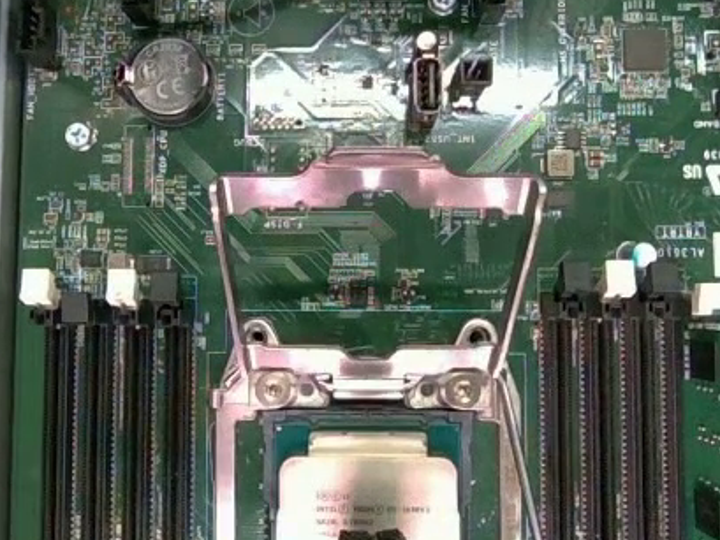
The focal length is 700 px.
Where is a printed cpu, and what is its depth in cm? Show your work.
Location: (372, 488)
Opposite edges: (275, 520), (460, 515)
Apparent size = sqrt((460 - 275)^2 + (520 - 515)^2) = 185 px
True size ≈ 4.4 cm
Distance = focal length * true size / apparent size = 700 * 4.4 / 185 = 16.6 cm
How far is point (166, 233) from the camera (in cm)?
18.0
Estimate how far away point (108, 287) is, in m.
0.161
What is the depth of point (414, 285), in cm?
17.7
